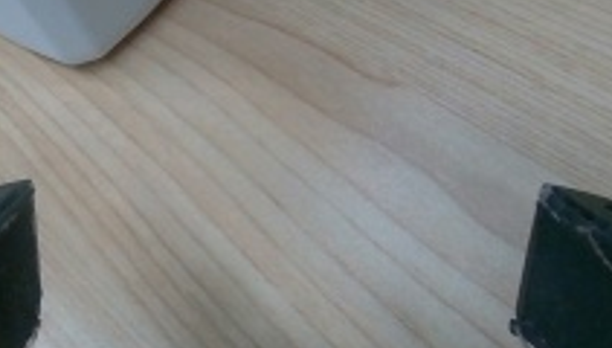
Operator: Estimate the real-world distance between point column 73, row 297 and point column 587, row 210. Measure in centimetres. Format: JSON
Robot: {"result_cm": 11.2}
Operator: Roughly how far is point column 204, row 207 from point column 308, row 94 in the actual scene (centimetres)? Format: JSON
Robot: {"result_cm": 4.1}
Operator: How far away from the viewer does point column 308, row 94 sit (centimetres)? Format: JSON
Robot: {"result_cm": 16.8}
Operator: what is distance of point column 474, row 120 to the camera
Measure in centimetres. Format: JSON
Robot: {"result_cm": 15.7}
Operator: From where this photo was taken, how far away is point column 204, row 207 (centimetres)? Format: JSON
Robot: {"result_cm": 15.5}
